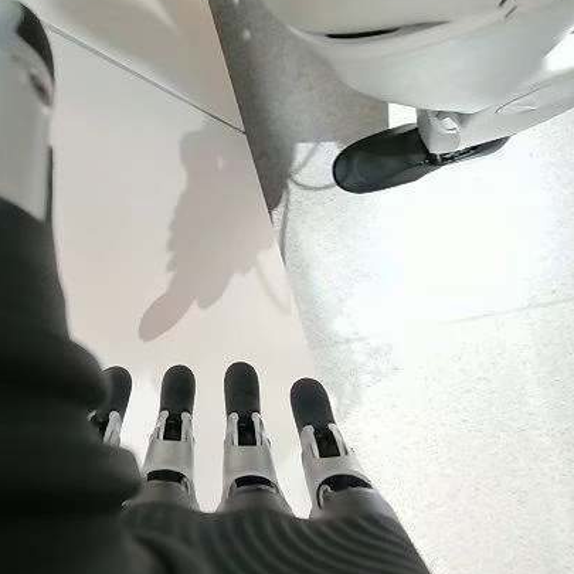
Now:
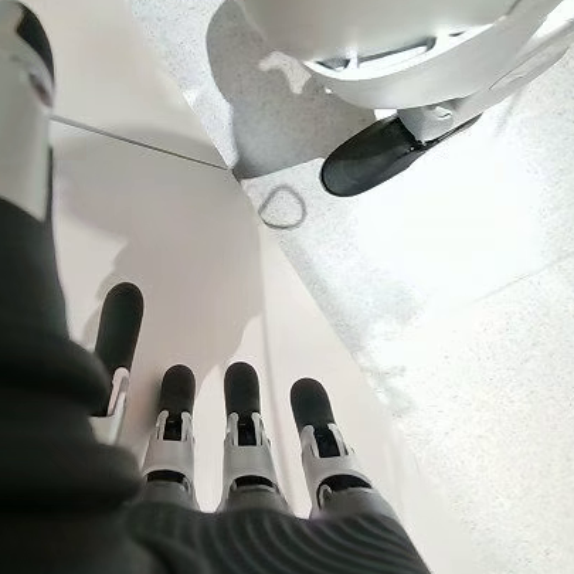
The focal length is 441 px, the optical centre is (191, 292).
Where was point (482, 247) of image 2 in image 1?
[462, 276]
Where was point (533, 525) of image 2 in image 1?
[426, 537]
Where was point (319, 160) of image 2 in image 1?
[336, 149]
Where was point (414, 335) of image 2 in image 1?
[374, 341]
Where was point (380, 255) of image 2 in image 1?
[366, 258]
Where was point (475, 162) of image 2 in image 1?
[483, 192]
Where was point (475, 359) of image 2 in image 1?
[422, 378]
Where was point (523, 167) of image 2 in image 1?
[525, 210]
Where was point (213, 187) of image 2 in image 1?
[224, 152]
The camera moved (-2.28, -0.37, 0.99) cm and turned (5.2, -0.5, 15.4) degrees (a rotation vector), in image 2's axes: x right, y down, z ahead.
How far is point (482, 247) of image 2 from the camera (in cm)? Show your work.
In image 1: (462, 276)
Lens distortion: too large to triangulate
Depth by eye ≈ 54.1 cm
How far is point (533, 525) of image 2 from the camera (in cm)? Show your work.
In image 1: (426, 537)
Lens distortion: too large to triangulate
Depth by eye ≈ 57.6 cm
